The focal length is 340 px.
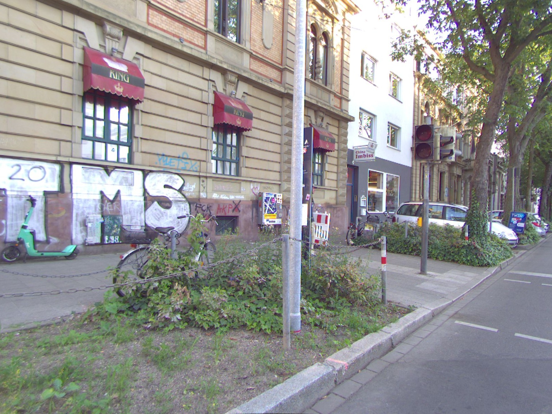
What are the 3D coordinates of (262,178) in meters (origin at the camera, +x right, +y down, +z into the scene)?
(-0.48, -0.91, 11.46)

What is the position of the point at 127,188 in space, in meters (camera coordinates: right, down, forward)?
(-3.53, -0.41, 8.07)

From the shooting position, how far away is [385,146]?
19.3 meters

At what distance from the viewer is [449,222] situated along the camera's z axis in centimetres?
1334

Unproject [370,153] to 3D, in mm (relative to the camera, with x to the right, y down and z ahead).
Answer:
(4324, -2384, 15696)

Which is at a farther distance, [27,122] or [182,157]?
[182,157]

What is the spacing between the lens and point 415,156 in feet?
24.5

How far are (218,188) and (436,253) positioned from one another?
6553 millimetres

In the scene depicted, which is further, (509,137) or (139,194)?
(509,137)

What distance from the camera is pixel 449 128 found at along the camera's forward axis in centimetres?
755

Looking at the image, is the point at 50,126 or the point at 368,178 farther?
the point at 368,178

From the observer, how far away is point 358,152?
52.7 ft

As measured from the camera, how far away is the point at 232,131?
10752mm

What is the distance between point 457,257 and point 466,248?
0.31 metres

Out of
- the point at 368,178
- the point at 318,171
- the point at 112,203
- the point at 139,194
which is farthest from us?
the point at 368,178

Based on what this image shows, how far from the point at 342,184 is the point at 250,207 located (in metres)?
5.82

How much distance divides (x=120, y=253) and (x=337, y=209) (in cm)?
1183

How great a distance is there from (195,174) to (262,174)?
272 centimetres

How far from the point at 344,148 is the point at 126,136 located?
9896 millimetres

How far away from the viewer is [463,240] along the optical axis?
9198 mm

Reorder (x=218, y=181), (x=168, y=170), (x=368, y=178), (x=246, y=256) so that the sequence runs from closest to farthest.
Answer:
(x=246, y=256) < (x=168, y=170) < (x=218, y=181) < (x=368, y=178)

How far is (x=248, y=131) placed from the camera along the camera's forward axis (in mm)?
11143

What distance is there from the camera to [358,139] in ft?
55.5
